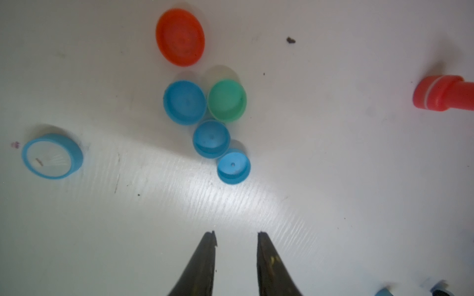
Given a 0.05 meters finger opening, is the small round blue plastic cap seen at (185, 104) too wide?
Nope
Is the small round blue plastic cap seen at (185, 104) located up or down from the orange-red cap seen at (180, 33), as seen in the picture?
Down
